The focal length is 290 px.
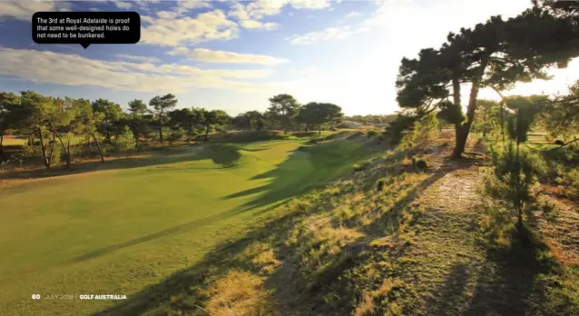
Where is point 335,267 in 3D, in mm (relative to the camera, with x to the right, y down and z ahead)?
(1526, 3641, 9602)

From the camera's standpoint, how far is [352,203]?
57.8 ft

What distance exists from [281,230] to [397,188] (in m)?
7.30

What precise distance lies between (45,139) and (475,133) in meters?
69.4

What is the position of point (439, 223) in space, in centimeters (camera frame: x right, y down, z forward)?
(565, 247, 1084)

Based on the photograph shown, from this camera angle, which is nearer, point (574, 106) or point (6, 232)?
point (574, 106)

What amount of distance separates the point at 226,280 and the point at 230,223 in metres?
7.77

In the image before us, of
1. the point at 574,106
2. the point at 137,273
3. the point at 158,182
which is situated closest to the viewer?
the point at 574,106

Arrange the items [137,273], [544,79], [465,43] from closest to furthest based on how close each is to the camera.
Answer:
[137,273] < [544,79] < [465,43]

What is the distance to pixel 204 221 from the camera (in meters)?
19.3

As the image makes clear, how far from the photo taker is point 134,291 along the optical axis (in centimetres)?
1124

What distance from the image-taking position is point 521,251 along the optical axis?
8164 millimetres

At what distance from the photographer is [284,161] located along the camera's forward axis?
45.6 m

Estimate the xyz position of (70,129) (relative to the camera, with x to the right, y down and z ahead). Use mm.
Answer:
(-36027, -4699, 47406)

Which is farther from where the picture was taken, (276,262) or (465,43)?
(465,43)

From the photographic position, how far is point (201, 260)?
13695 millimetres

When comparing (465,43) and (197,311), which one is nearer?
(197,311)

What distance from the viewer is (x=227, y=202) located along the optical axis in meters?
23.7

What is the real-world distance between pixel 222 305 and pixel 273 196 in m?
16.1

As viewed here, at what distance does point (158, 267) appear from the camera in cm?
1312

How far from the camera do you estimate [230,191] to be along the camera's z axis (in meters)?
27.7

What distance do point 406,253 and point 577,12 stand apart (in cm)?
1244

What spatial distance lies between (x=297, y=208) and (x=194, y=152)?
142 ft
